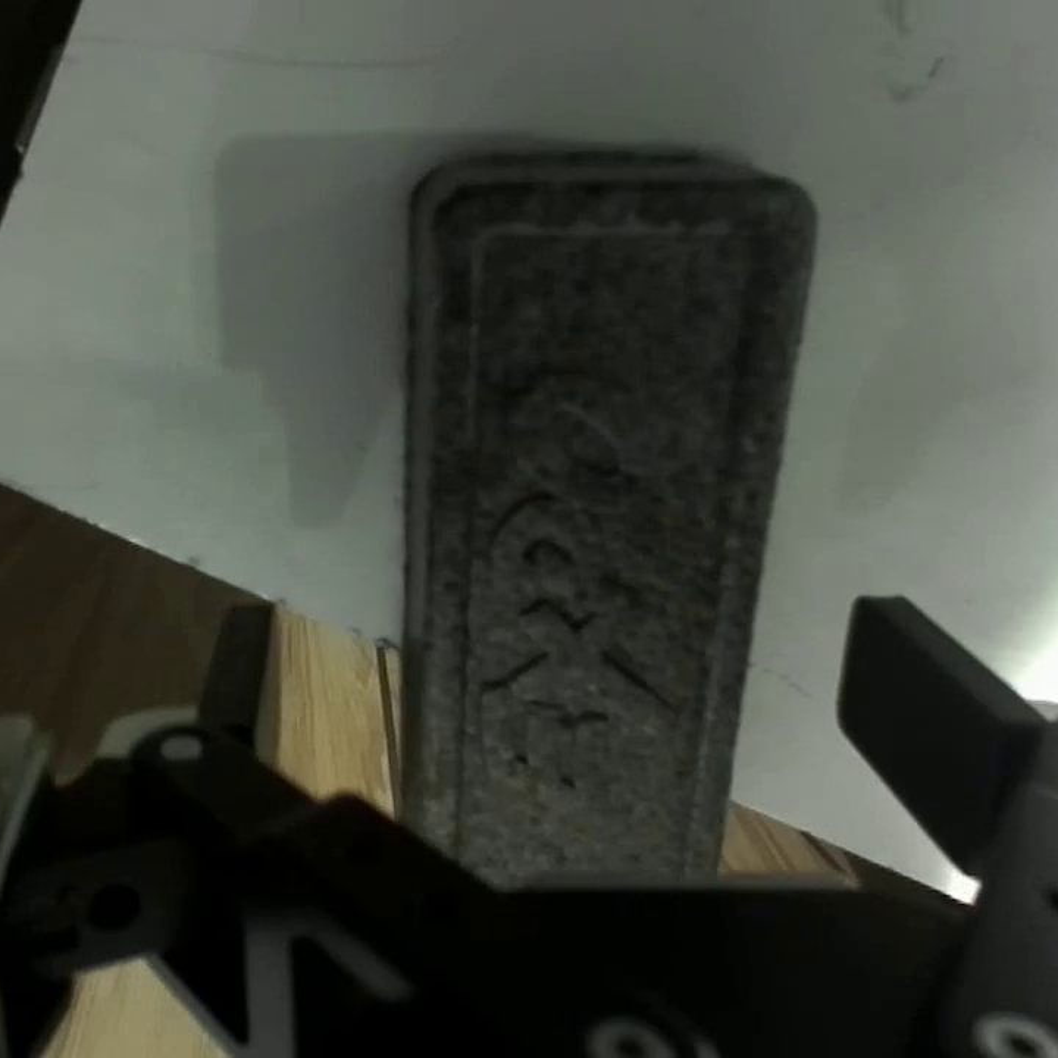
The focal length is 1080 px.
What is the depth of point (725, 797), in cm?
16.7
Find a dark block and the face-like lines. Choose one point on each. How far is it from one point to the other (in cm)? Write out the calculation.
Dark block: pixel (595, 513), depth ≈ 14.8 cm
Face-like lines: pixel (562, 614), depth ≈ 15.4 cm
Gap across the image ≈ 1.5 cm
Depth gap = 15.4 - 14.8 = 0.6 cm
Total distance = sqrt(gap across the image^2 + depth gap^2) = sqrt(1.5^2 + 0.6^2) = 1.6 cm
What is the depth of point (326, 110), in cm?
16.2
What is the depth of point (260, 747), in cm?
12.8
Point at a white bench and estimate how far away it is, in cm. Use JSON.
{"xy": [110, 337], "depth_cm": 17.3}
